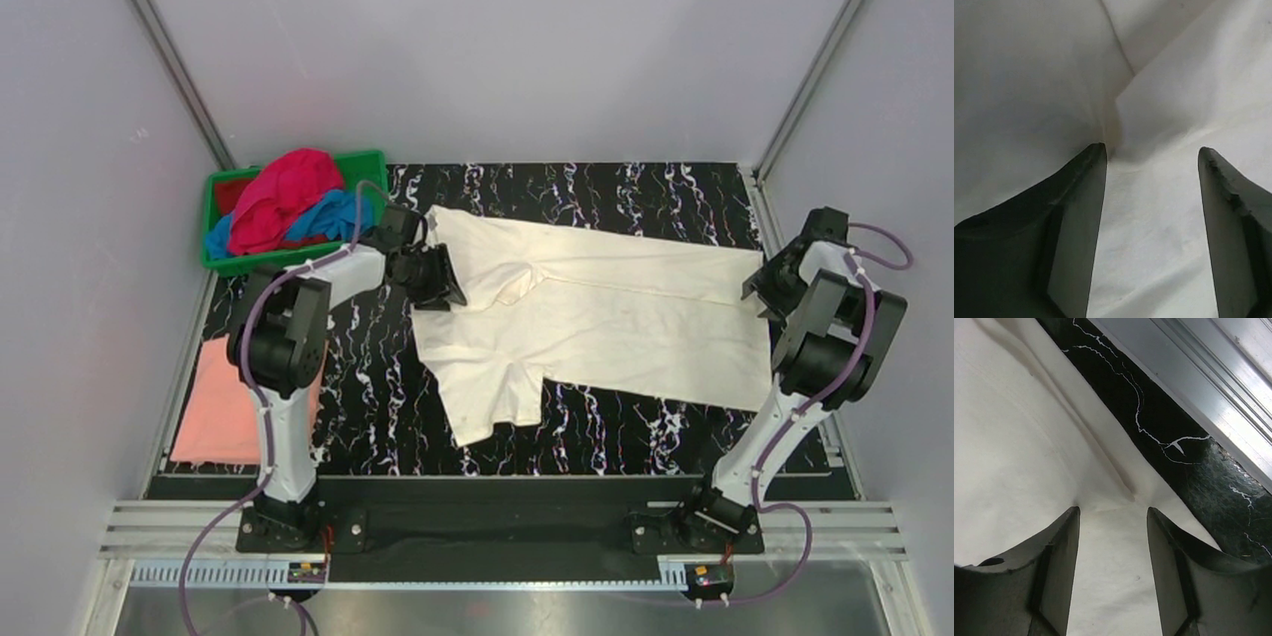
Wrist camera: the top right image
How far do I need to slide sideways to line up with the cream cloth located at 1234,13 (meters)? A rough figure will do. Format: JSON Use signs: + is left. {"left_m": -0.03}
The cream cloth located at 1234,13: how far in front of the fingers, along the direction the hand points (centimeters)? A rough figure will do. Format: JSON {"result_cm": 4}
